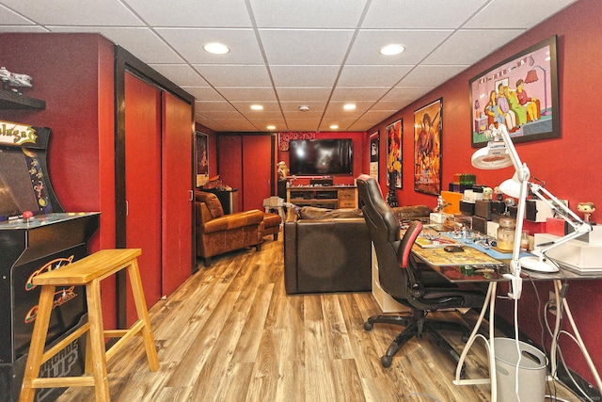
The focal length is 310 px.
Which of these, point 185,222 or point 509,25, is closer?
point 509,25

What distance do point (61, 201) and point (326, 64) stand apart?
2.34 m

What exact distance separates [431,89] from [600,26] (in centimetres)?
207

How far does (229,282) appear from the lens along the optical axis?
370 cm

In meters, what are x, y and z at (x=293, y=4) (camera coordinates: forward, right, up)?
(1.82, -0.05, 1.14)

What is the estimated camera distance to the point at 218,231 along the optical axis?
14.6 ft

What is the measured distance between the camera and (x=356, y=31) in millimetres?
2174

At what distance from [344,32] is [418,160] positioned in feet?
8.29

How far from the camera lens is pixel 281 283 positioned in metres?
3.66

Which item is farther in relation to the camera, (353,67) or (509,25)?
(353,67)

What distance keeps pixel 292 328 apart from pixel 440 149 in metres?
2.52

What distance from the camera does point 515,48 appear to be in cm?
229

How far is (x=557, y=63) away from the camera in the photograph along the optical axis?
6.33 feet

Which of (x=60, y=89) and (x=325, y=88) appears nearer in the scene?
(x=60, y=89)

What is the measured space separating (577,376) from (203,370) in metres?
2.26

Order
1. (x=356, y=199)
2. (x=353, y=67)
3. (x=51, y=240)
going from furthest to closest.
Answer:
(x=356, y=199) > (x=353, y=67) > (x=51, y=240)

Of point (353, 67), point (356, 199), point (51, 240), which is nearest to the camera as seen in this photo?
point (51, 240)

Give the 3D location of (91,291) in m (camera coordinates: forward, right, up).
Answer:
(1.52, -1.01, -0.44)

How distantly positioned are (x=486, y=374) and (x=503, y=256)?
0.78m

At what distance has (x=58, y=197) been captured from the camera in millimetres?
2145

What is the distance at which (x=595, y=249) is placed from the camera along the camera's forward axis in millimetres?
1534

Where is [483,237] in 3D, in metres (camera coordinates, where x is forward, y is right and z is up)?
(2.27, 1.32, -0.27)

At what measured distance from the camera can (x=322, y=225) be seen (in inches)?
128
